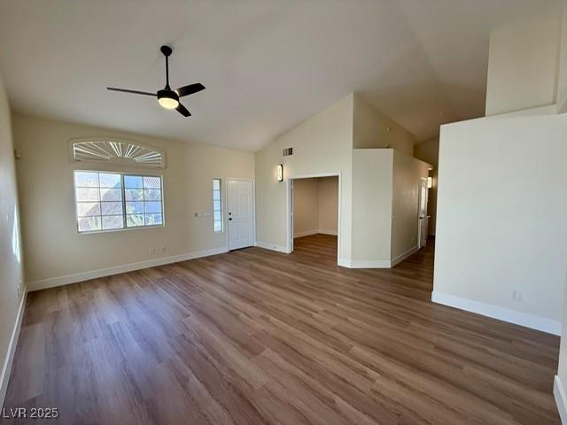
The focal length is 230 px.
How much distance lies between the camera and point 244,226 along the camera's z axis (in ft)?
23.5

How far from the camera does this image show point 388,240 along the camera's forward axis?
5.03 meters

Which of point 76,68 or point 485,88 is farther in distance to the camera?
point 485,88

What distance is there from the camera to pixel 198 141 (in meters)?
5.87

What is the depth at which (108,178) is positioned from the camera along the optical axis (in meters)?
4.72

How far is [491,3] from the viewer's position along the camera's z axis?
2732mm

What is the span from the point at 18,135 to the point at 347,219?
20.0ft

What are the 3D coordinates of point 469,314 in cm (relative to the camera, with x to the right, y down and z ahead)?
(252, 138, 312)

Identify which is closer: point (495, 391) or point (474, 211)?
point (495, 391)

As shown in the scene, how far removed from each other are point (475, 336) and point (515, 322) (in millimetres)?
766

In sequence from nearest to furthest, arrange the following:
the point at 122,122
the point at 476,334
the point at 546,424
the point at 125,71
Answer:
the point at 546,424
the point at 476,334
the point at 125,71
the point at 122,122

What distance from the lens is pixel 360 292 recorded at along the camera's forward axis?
12.6 feet

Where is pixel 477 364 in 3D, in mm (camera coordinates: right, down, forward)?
(1841, 1445, 2201)

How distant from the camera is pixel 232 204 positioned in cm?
676

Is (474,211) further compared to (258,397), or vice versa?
(474,211)

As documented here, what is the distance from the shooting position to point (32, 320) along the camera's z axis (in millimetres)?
3051

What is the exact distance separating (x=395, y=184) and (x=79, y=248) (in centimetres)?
650

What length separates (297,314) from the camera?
312cm

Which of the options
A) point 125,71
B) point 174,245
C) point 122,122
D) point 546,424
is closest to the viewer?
point 546,424

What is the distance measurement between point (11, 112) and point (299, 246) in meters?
6.72

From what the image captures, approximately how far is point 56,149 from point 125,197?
1.34m

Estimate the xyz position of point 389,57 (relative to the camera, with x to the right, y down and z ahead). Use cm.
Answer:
(175, -257, 382)

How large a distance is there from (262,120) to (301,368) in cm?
483
